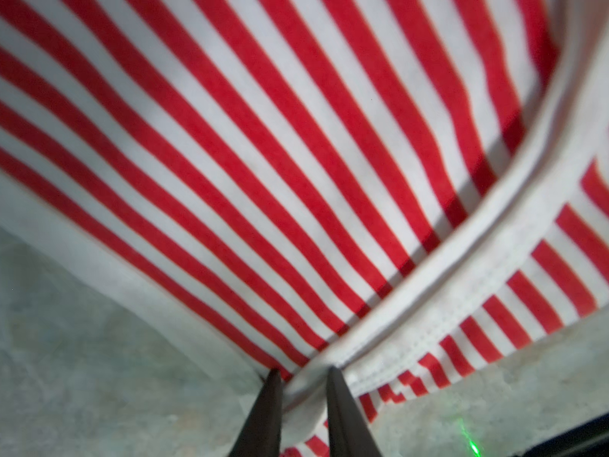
Q: Going by depth from the camera, is the point at (x=282, y=152) the nearer one relative to the point at (x=518, y=358)?
A: Yes.
Q: Give me the range from the camera to the point at (x=574, y=131).
A: 2.3 inches.
Q: Which has more distance from the camera: the point at (x=100, y=386) or the point at (x=522, y=139)?
A: The point at (x=100, y=386).
Q: What's the z-distance of the point at (x=168, y=279) from the camera?
A: 3.0 inches.
Q: Depth reading at the point at (x=248, y=101)?
A: 2.4 inches.
